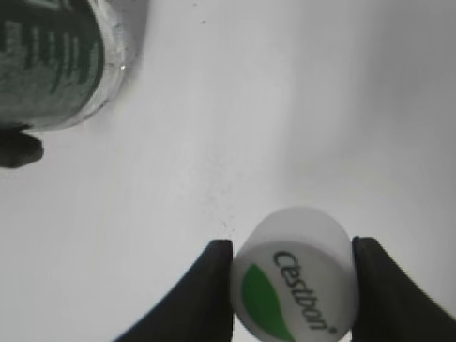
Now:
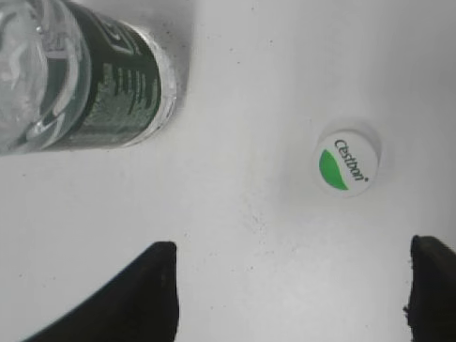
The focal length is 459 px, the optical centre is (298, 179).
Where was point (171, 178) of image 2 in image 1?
[122, 166]
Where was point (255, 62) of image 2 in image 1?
[230, 24]
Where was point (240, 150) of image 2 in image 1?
[209, 136]
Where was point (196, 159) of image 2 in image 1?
[154, 144]
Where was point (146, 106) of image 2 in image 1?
[80, 81]
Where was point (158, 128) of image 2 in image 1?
[102, 104]
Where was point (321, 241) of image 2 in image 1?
hidden
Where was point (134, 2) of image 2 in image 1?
out of view
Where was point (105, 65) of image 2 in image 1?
[9, 24]
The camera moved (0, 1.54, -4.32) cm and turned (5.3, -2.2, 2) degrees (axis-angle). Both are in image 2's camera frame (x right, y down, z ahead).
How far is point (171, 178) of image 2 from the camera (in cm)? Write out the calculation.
In image 1: (122, 166)
Lens distortion: small
Without the rotation = (122, 166) rotated by (-5.3, 2.2, -2) degrees = (142, 214)
Disparity in y = 214 - 178 = 36 px
Pixels from centre = 214 - 179 = 35 px
Depth = (focal length * move down - pixels from centre * move ahead) / disparity = (459 * 1.54 - 35 * (-4.32)) / 36 = (706.86 - (-151.2)) / 36 = 858.06 / 36 = 23.8 cm
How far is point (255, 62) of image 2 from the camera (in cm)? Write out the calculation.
In image 1: (230, 24)
Lens distortion: small
Without the rotation = (230, 24) rotated by (-5.3, 2.2, -2) degrees = (245, 73)
Disparity in y = 73 - 62 = 11 px
Pixels from centre = 73 - 179 = -106 px
Depth = (focal length * move down - pixels from centre * move ahead) / disparity = (459 * 1.54 - (-106) * (-4.32)) / 11 = (706.86 - 457.92) / 11 = 248.94 / 11 = 22.6 cm
